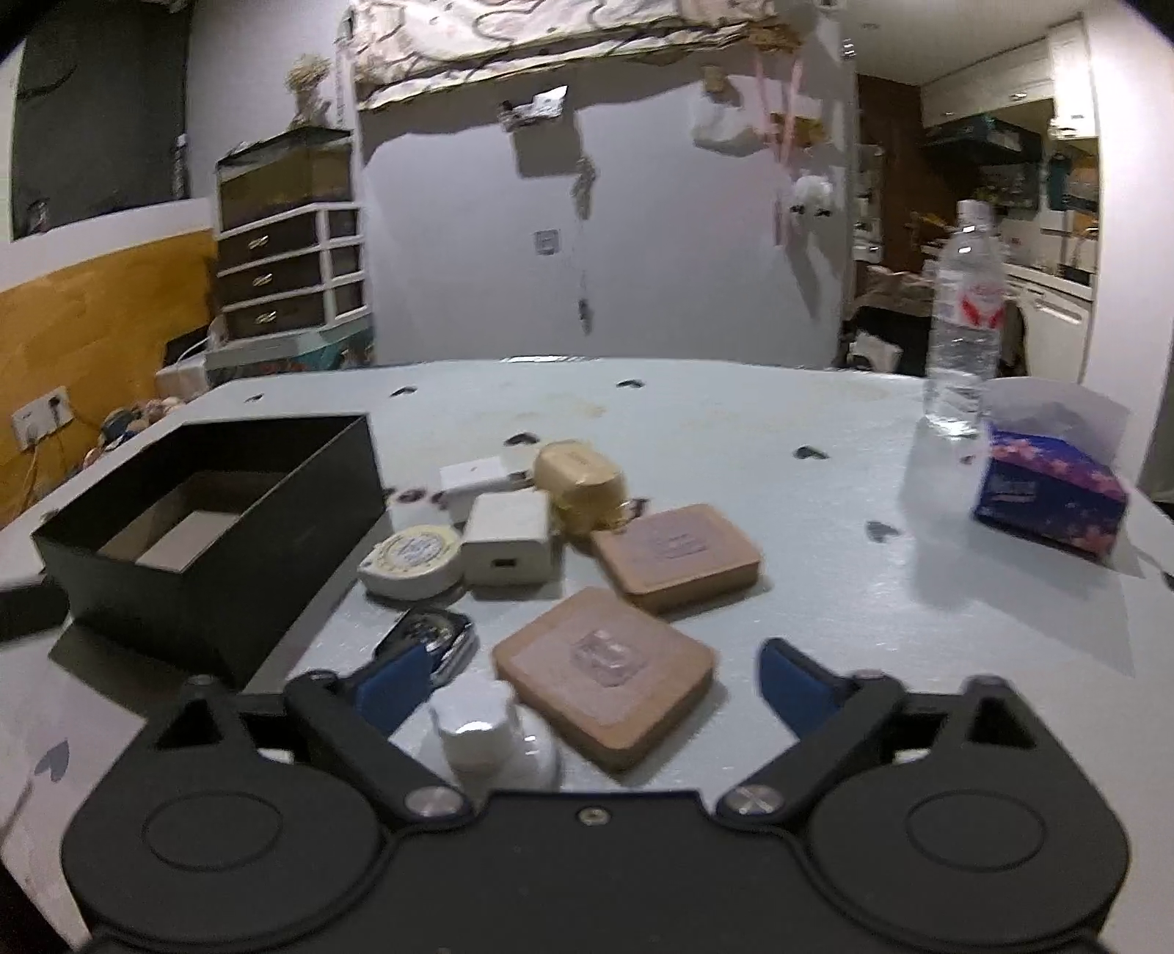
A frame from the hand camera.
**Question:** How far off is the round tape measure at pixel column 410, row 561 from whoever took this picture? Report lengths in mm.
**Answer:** Approx. 272 millimeters.

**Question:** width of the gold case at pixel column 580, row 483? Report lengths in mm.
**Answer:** Approx. 43 millimeters.

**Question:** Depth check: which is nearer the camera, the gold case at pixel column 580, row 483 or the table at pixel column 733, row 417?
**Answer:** The gold case.

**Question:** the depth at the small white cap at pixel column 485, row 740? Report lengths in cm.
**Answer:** Approx. 15.9 centimeters.

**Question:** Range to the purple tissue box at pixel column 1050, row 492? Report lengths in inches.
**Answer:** Approx. 10.5 inches.

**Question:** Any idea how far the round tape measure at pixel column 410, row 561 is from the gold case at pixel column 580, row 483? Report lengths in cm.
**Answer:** Approx. 10.0 centimeters.

